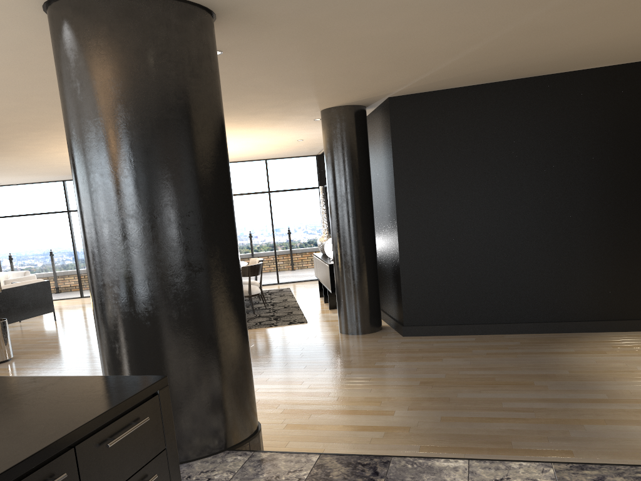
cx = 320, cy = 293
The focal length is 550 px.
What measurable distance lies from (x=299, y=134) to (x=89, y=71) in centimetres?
601

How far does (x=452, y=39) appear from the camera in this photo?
4.12m

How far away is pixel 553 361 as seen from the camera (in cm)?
510

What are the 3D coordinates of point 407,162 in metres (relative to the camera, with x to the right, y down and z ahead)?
(0.97, -1.47, 6.21)

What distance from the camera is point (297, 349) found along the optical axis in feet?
20.9

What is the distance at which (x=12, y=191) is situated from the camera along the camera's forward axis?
12595 millimetres

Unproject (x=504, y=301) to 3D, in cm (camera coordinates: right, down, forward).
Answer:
(206, 9, 619)

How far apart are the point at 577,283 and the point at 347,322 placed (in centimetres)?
264

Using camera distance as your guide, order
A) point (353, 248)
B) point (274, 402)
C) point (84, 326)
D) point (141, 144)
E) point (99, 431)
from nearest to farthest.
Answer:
1. point (99, 431)
2. point (141, 144)
3. point (274, 402)
4. point (353, 248)
5. point (84, 326)

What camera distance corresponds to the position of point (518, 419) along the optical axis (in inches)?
152

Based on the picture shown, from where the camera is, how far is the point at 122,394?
67.2 inches

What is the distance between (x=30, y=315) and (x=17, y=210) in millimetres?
4419

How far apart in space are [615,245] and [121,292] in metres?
5.05

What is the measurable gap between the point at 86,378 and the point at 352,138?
517 centimetres

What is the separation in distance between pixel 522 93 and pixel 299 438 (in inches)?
169

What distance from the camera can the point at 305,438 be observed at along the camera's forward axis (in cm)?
388

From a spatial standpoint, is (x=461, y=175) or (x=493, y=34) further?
(x=461, y=175)

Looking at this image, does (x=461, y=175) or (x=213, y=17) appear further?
(x=461, y=175)

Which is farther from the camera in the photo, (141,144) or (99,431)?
(141,144)

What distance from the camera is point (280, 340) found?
22.7ft

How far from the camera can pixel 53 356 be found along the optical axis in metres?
7.19

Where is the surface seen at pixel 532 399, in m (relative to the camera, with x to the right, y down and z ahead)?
(1.62, 0.81, 4.23)

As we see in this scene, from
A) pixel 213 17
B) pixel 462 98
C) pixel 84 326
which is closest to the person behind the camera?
pixel 213 17
